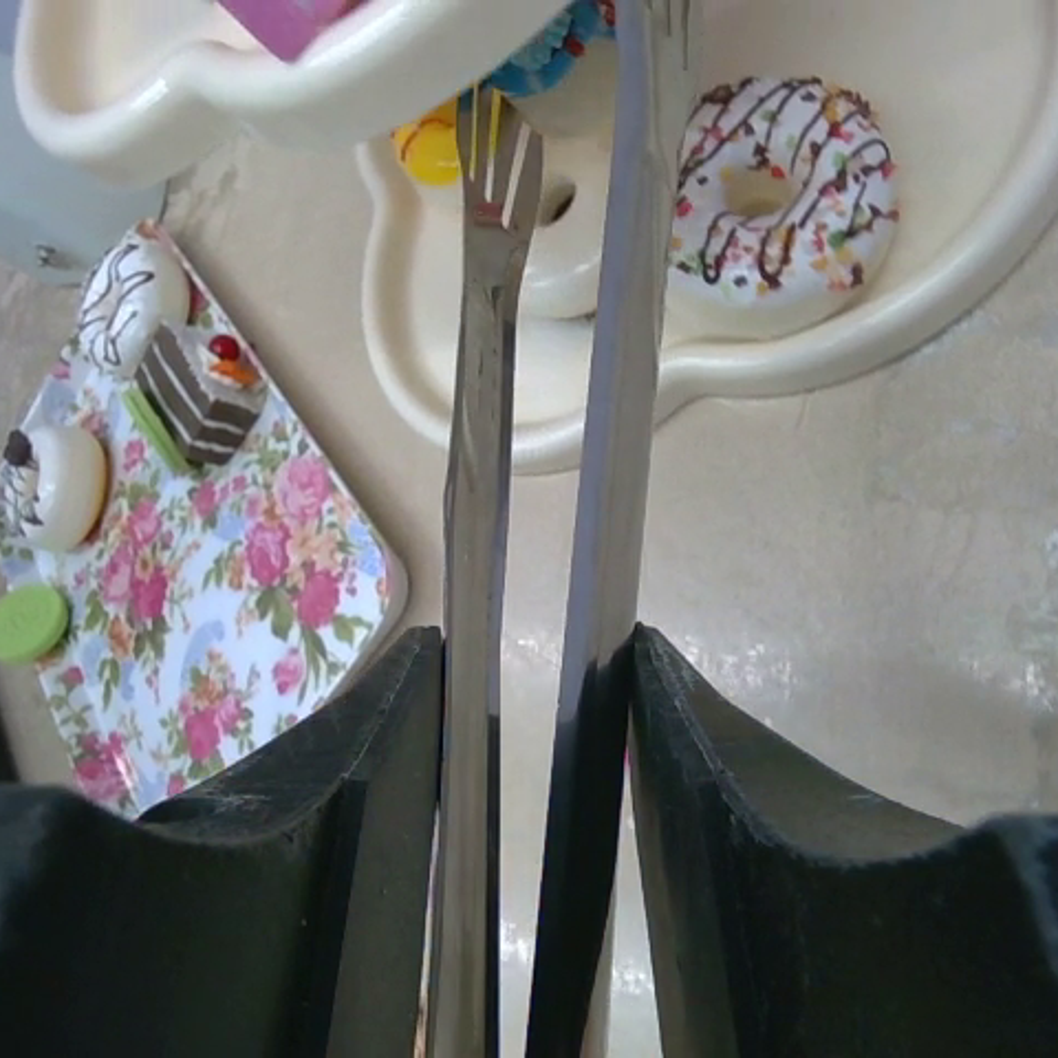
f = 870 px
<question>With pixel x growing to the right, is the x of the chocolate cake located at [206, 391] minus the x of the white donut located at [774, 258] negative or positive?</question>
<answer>negative</answer>
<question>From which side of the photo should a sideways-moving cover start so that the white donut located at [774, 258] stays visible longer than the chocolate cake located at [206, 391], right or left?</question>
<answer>left</answer>
